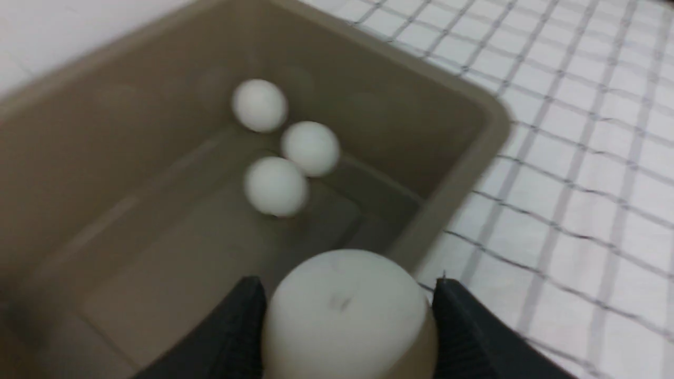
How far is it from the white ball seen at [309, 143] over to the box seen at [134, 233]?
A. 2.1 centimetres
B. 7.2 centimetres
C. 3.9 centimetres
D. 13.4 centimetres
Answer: D
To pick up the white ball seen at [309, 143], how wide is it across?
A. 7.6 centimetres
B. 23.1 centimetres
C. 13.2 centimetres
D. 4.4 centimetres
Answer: D
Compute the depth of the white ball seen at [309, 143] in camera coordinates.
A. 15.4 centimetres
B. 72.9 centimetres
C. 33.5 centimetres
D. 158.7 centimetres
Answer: C
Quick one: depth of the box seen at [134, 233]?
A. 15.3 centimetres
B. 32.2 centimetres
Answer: B
